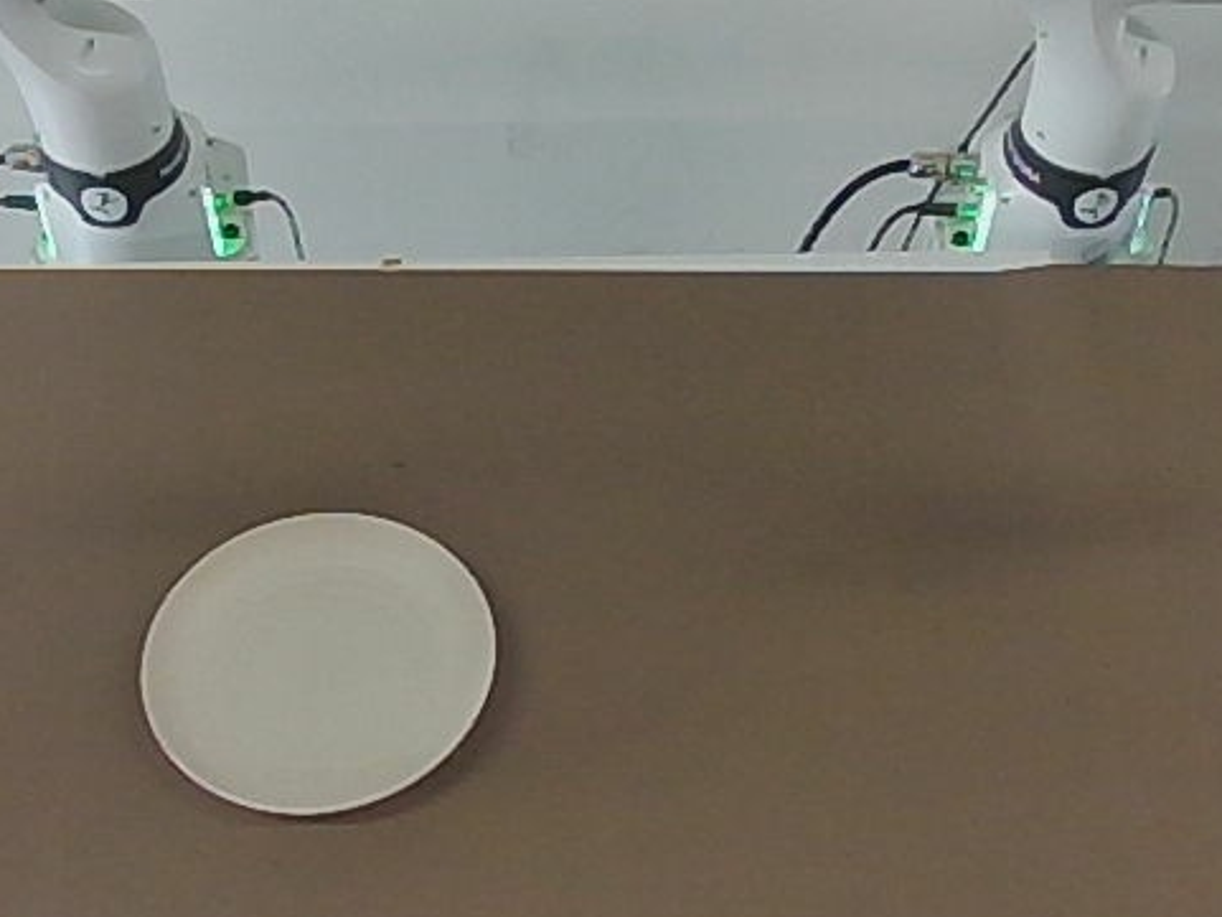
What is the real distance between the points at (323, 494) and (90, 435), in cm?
18.5
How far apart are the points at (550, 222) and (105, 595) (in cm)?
111.7
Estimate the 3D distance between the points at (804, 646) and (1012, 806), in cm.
16.9
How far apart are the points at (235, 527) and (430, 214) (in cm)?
102.0
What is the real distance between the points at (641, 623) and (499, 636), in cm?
9.9
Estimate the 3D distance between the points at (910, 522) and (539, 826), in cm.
35.2
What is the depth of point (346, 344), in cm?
120.0
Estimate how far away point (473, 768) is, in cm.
98.4
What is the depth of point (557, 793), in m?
0.976
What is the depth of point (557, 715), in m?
1.012
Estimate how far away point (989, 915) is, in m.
0.935
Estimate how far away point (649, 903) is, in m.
0.938
